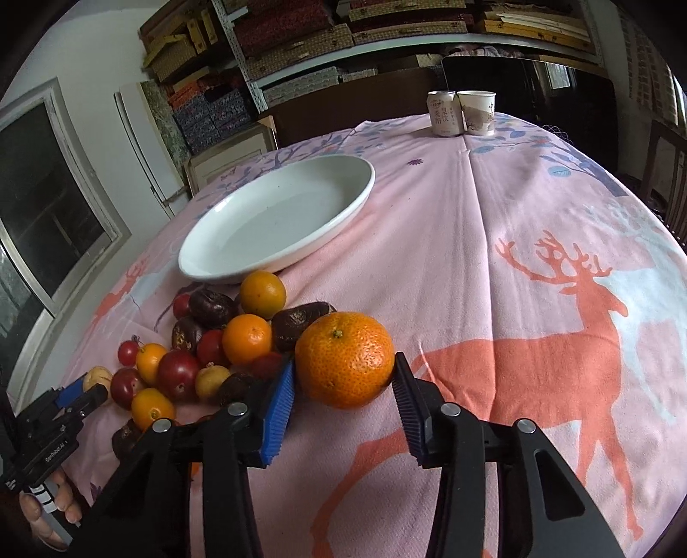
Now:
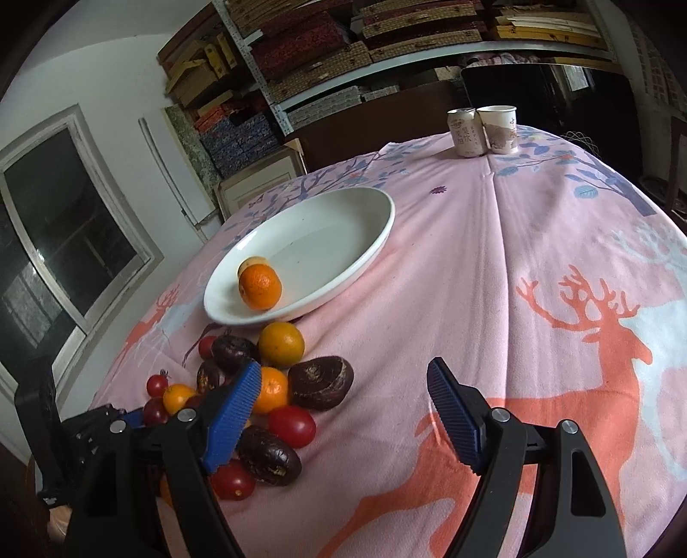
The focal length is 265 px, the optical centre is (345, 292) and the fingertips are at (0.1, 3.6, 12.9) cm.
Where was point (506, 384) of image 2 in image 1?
[493, 327]
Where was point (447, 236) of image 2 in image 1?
[425, 199]
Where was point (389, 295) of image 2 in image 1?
[370, 248]
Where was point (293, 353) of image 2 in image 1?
[276, 302]
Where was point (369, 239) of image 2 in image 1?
[348, 199]
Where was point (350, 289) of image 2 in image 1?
[330, 245]
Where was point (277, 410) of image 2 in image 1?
[261, 355]
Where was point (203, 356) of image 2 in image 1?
[178, 315]
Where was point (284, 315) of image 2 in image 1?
[264, 266]
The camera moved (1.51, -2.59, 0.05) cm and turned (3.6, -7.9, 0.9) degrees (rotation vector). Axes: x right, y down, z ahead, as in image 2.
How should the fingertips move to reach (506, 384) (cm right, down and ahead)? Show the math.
In image 1: (493, 327)
Lens distortion: too large to triangulate
Estimated depth: about 12.3 cm
Right of the camera: about 9.1 cm
Down from the camera: about 5.2 cm
Offset = (right, down, depth) - fingertips = (9.1, 5.2, 12.3) - (0.1, 3.6, 12.9) = (9.0, 1.6, -0.6) cm
If I closed now, would that point be between the fingertips? no
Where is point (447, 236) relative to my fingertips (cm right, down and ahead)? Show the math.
In image 1: (425, 199)
Lens distortion: too large to triangulate
Estimated depth: about 25.2 cm
Right of the camera: about 10.4 cm
Down from the camera: about -5.7 cm
Offset = (right, down, depth) - fingertips = (10.4, -5.7, 25.2) - (0.1, 3.6, 12.9) = (10.3, -9.3, 12.3) cm
If I closed now, would that point be between the fingertips? no
